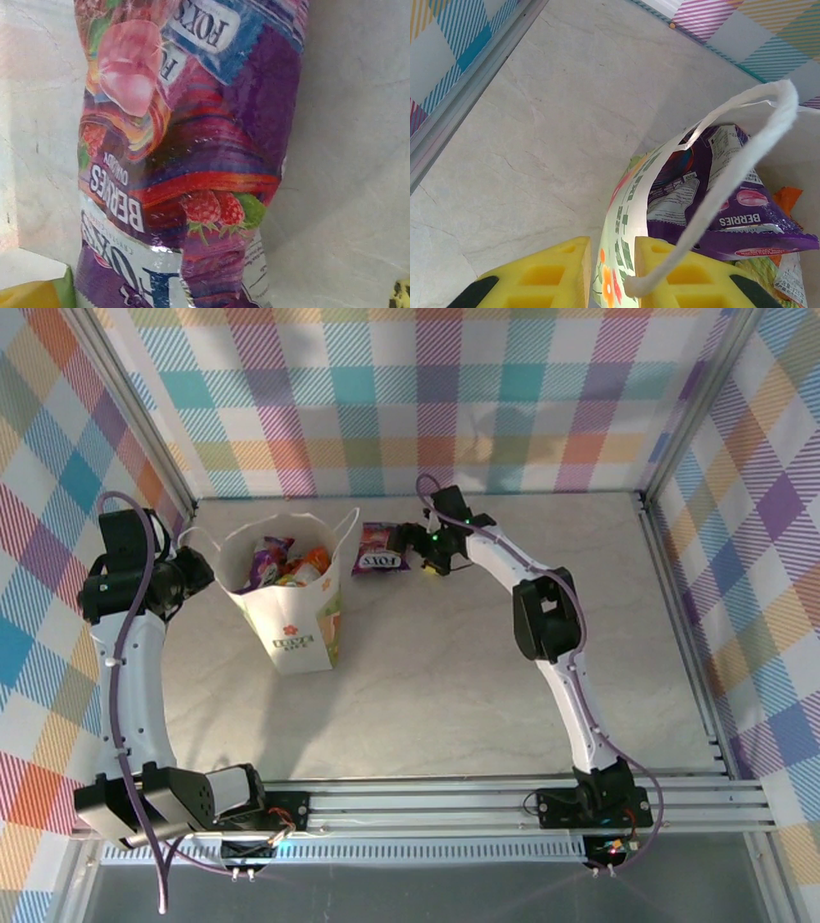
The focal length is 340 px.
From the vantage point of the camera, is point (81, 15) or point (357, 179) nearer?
point (357, 179)

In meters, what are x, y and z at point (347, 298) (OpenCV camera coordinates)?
(0.044, 0.045, 0.100)

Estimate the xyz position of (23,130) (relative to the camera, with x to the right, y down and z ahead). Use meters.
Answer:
(-0.146, -0.018, 0.276)

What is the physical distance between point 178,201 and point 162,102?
2.8 centimetres

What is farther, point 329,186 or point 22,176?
point 22,176

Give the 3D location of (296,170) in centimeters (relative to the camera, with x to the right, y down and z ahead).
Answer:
(3.0, 0.5, 10.9)

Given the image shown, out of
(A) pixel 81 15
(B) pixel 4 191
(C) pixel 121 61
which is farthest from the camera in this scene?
(B) pixel 4 191

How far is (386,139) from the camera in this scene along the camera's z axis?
3.51 inches

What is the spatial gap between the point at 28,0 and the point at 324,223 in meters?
0.250

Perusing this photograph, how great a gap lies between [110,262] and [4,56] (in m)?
0.231

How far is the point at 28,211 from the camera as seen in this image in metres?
0.287

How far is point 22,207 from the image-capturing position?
29.7cm

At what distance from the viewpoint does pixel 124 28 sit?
115 millimetres

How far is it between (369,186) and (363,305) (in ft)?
0.119

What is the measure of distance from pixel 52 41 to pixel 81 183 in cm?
11.8

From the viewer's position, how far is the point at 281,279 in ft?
0.381

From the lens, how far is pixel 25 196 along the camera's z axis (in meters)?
0.287

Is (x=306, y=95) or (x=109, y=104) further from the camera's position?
(x=109, y=104)

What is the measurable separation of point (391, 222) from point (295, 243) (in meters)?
0.032

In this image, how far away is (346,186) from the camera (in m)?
0.098

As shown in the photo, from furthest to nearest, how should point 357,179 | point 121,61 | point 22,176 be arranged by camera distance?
point 22,176 → point 121,61 → point 357,179

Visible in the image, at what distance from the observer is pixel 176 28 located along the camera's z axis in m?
0.091

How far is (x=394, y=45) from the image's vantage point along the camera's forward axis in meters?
0.086
